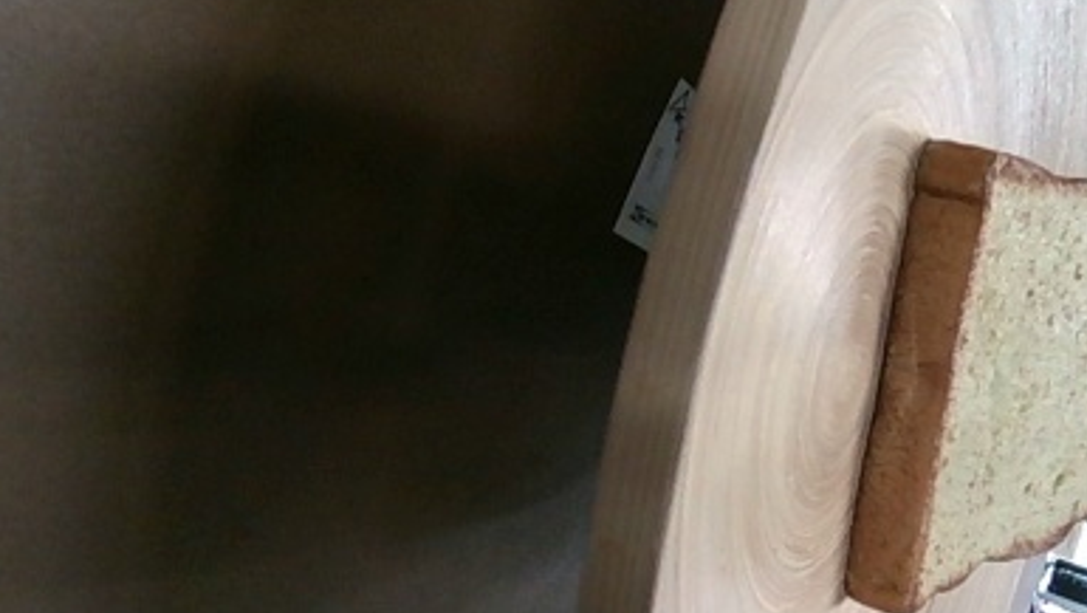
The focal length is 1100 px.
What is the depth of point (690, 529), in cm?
16.1
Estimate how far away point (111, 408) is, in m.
0.129
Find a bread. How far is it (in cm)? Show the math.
Position in the image: (1037, 275)
Edge pixels: (979, 562), (1053, 177)
Span in the image = sqrt((1053 - 979)^2 + (562 - 177)^2) = 392 px
Physical span ≈ 9.2 cm
Depth = focal length * physical span / span in the image = 1100 * 9.2 / 392 = 25.8 cm
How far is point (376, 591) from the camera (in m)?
0.184
